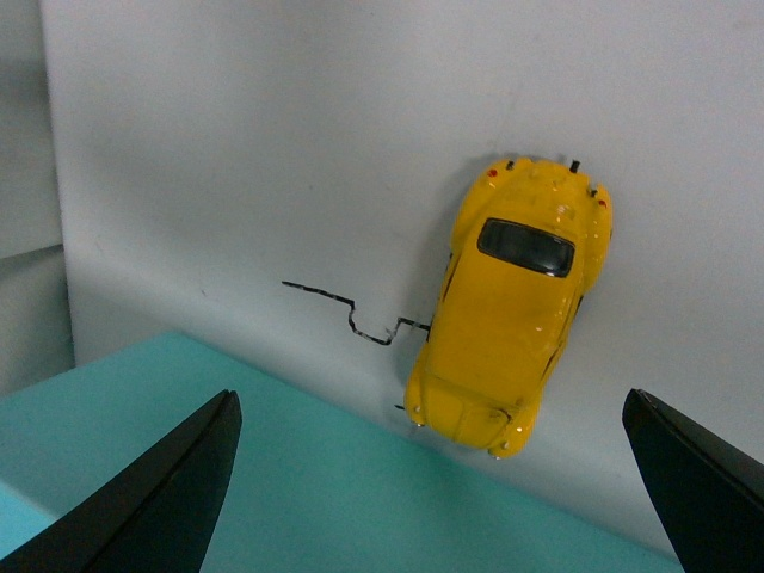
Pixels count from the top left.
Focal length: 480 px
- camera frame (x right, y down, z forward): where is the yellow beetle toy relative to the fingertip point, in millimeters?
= (28, -16, 31)
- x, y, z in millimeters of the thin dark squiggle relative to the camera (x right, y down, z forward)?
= (-14, 8, 194)
